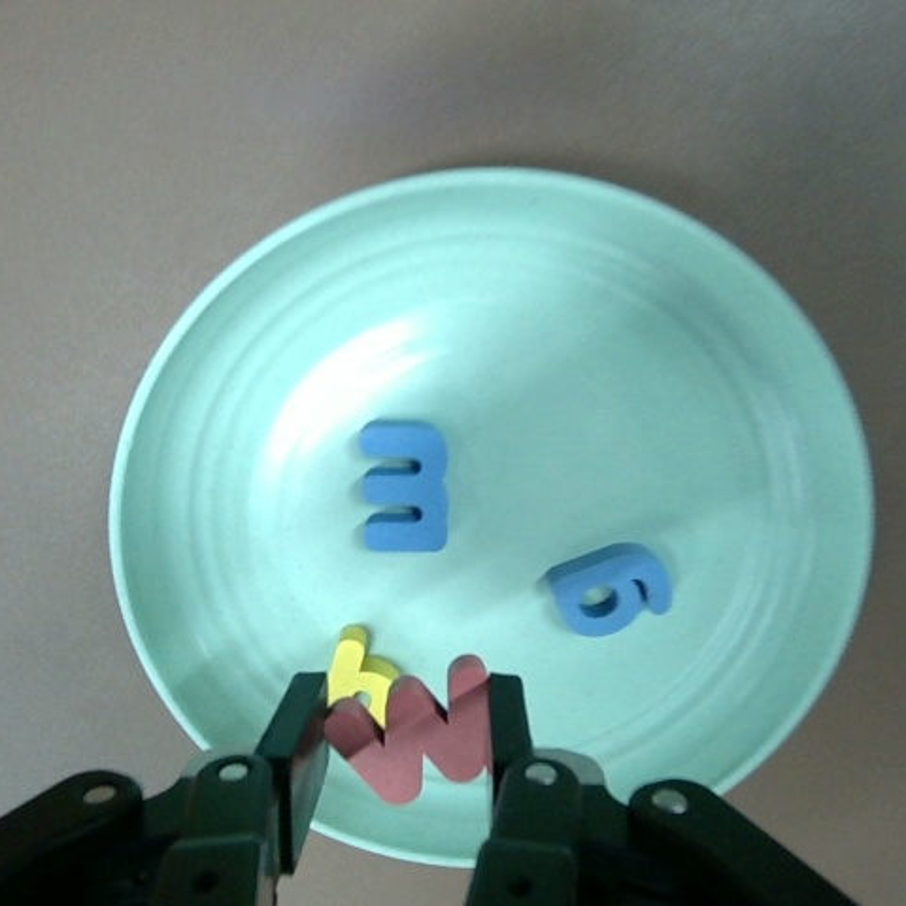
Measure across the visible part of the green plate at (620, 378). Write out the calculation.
Real size ≈ 19.1 cm
Opposite edges: (125, 427), (870, 520)
Size in the image = √((870 − 125)² + (520 − 427)²) = 751 px
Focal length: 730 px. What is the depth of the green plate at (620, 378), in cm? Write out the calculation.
Depth = focal length × real size / size in the image = 730 × 19.1 / 751 = 18.6 cm
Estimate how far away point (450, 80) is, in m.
0.183
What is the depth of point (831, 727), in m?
0.238
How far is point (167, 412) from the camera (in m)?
0.190
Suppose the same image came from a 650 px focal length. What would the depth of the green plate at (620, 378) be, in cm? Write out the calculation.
Depth = focal length × real size / size in the image = 650 × 19.1 / 751 = 16.5 cm
